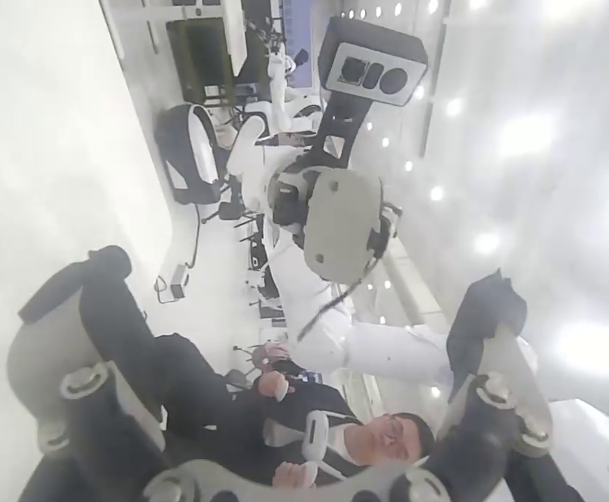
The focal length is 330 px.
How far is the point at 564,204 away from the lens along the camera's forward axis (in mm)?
3986

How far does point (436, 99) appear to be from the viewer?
578.9cm

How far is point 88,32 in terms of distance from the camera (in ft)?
1.48

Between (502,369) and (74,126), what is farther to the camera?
(74,126)

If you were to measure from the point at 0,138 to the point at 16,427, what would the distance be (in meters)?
0.24

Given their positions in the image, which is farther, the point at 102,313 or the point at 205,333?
the point at 205,333

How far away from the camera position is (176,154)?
8.023 ft

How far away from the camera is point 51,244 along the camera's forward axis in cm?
33.4

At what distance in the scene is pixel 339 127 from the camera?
287mm

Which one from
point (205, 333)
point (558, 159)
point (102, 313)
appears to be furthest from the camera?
point (558, 159)

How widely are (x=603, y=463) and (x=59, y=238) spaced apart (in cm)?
59.3

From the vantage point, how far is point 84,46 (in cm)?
43.9

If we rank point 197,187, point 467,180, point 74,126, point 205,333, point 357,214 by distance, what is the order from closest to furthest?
1. point 357,214
2. point 74,126
3. point 197,187
4. point 205,333
5. point 467,180

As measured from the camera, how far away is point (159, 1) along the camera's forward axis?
101.46 inches

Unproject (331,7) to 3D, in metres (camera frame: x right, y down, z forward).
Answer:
(0.457, -4.047, 5.893)

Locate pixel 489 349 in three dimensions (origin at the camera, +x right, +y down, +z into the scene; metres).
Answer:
(0.053, 0.028, 0.094)

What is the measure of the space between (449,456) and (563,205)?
16.392 feet

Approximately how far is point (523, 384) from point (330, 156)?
24.3cm

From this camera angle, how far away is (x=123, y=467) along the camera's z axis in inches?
2.41

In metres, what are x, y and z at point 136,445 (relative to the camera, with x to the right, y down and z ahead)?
(-0.033, 0.039, 0.065)

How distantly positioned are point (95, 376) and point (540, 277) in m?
5.22

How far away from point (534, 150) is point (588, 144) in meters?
0.59

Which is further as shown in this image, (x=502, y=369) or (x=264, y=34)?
(x=264, y=34)
